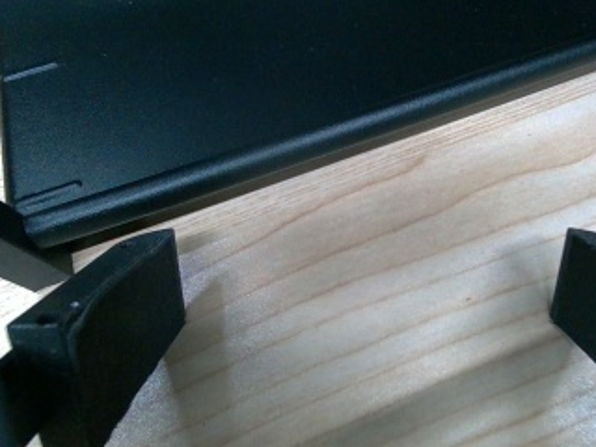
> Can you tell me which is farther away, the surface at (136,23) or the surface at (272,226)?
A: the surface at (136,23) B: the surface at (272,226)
A: the surface at (136,23)
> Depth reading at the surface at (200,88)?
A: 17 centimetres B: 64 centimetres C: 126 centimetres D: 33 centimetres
A: 17 centimetres
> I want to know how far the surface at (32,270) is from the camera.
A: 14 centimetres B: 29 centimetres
A: 14 centimetres
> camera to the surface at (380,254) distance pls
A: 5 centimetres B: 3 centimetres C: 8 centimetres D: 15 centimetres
D: 15 centimetres
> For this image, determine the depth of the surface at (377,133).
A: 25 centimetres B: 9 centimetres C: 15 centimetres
C: 15 centimetres
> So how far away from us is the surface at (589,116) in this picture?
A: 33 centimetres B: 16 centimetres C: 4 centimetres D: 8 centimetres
B: 16 centimetres
